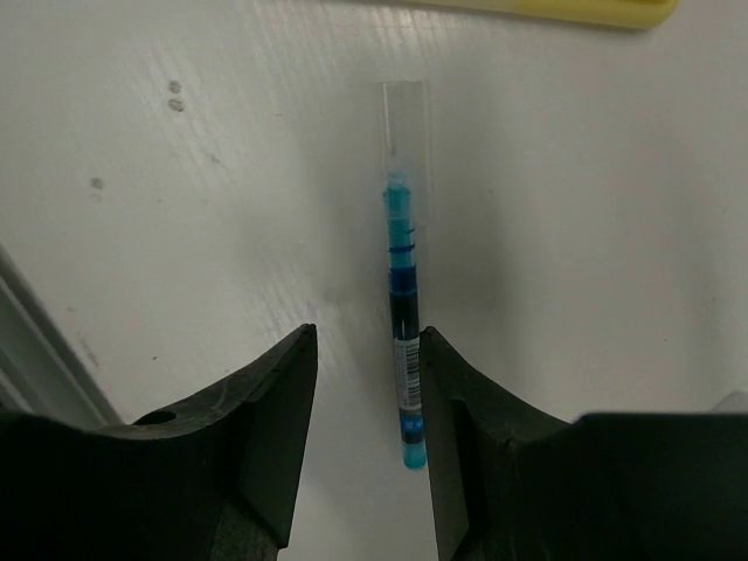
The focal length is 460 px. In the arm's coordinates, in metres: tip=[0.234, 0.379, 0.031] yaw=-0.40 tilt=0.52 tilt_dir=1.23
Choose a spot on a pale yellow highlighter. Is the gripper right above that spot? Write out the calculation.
Pale yellow highlighter: at (643, 18)
Going straight down, the gripper lands at: (369, 316)
Error right in the picture ~ 0.072 m
Error up in the picture ~ 0.091 m
Picture right, in the arm's axes = (cos(yaw), sin(yaw)) = (cos(-0.40), sin(-0.40)) = (0.921, -0.389)
Picture up, in the arm's axes = (-sin(yaw), cos(yaw)) = (0.389, 0.921)
Move = error right * picture right + error up * picture up = 0.072 * (0.921, -0.389) + 0.091 * (0.389, 0.921) = (0.102, 0.056) m
Target = tip + move = (0.234, 0.379) + (0.102, 0.056) = (0.336, 0.435) m
Length of the move = sqrt(0.102**2 + 0.056**2) = 0.116 m
Lined up (within 0.02 m)? 0.116 >= 0.02, so no
